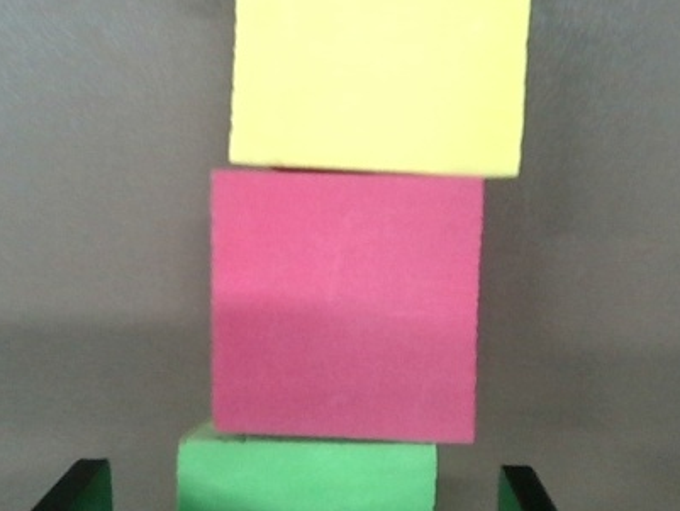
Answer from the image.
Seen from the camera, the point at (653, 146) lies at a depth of 18.9 cm.
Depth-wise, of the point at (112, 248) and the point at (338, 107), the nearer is the point at (338, 107).
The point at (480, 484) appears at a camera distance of 20.2 cm.
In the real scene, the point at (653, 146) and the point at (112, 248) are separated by 16.4 cm, point to point.
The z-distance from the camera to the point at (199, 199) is 19.9 cm.
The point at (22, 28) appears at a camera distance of 19.7 cm.
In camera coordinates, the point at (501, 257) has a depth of 19.5 cm.
